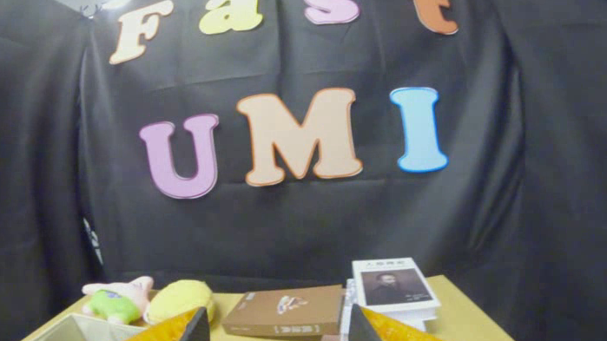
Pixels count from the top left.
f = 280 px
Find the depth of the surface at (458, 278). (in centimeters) Maybe 83.9 centimeters.
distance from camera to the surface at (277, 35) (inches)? It's roughly 34.2 inches from the lens.
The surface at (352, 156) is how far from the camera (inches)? About 34.2 inches.
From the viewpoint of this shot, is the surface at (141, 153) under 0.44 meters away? No.
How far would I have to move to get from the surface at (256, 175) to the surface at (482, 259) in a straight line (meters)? Estimated: 0.868 meters.
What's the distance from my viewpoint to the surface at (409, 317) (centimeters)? Its depth is about 45.8 centimeters.
